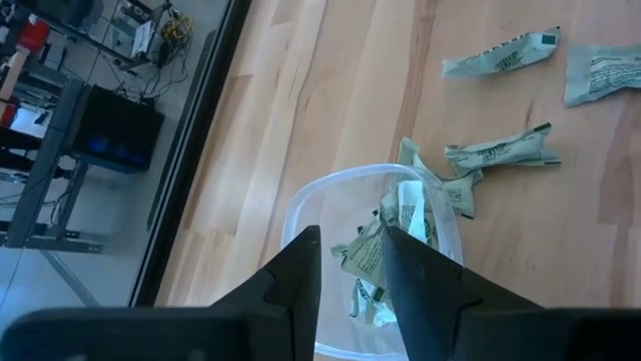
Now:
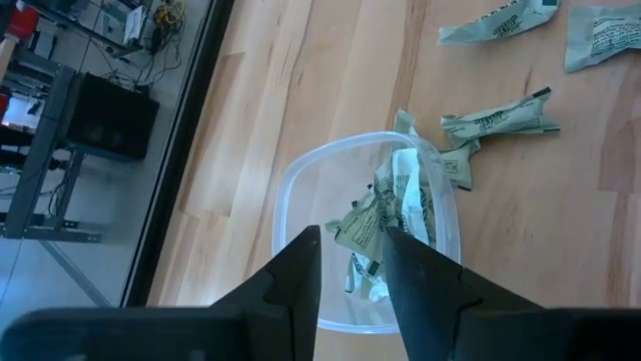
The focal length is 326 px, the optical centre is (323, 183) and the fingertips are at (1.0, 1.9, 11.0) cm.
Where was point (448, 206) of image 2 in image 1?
[451, 232]
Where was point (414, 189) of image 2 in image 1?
[419, 220]
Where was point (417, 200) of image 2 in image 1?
[422, 231]
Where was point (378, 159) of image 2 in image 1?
[383, 186]
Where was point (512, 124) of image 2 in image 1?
[514, 156]
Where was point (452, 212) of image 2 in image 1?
[455, 238]
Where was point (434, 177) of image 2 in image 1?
[437, 205]
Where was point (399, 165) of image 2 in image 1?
[404, 196]
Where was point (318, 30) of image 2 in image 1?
[326, 55]
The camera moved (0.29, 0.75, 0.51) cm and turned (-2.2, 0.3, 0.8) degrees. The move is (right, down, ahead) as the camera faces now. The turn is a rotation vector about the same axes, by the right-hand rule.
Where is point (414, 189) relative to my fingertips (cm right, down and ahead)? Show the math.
Match in image 1: (419, 220)
Lens distortion: small
With the camera's turn undone = (419, 220) rotated by (2.2, -0.3, -0.8) degrees = (417, 206)
Disparity in y = 206 - 189 = 17 px
Pixels from centre = 206 - 183 = 23 px
Depth = (focal length × move down - pixels from centre × move ahead) / disparity = (326 × 0.75 - 23 × 0.51) / 17 = (244.5 - 11.73) / 17 = 232.77 / 17 = 13.7 cm
Right of the camera = (x - centre x) × depth / focal length = (414 - 323) × 13.7 / 326 = 3.8 cm
Down from the camera = (y - centre y) × depth / focal length = (189 - 183) × 13.7 / 326 = 0.3 cm
From the fingertips = (right, down, depth) - fingertips = (3.8, 0.3, 13.7) - (1.0, 1.9, 11.0) = (2.8, -1.6, 2.7) cm
Between the fingers? no
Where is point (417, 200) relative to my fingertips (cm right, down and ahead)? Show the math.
Match in image 1: (422, 231)
Lens distortion: small
With the camera's turn undone = (422, 231) rotated by (2.2, -0.3, -0.8) degrees = (420, 217)
Disparity in y = 217 - 200 = 17 px
Pixels from centre = 217 - 183 = 34 px
Depth = (focal length × move down - pixels from centre × move ahead) / disparity = (326 × 0.75 - 34 × 0.51) / 17 = (244.5 - 17.34) / 17 = 227.16 / 17 = 13.4 cm
Right of the camera = (x - centre x) × depth / focal length = (417 - 323) × 13.4 / 326 = 3.9 cm
Down from the camera = (y - centre y) × depth / focal length = (200 - 183) × 13.4 / 326 = 0.7 cm
From the fingertips = (right, down, depth) - fingertips = (3.9, 0.7, 13.4) - (1.0, 1.9, 11.0) = (2.9, -1.2, 2.4) cm
Between the fingers? no
